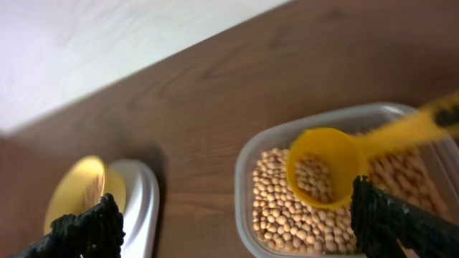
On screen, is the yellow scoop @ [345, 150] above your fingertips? yes
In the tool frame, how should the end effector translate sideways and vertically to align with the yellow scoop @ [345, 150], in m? right: 0.096 m, down: 0.025 m
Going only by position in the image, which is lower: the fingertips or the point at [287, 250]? the point at [287, 250]
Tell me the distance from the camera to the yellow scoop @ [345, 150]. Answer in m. 0.189 m
